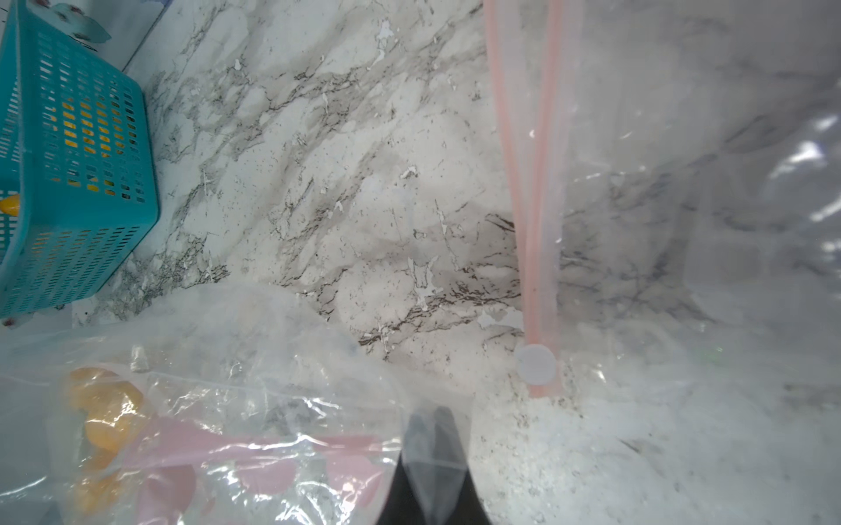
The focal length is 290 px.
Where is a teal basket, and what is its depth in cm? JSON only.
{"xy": [74, 132], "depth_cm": 30.0}
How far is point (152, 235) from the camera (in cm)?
37.0
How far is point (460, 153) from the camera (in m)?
0.165
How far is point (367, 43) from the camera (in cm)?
20.1
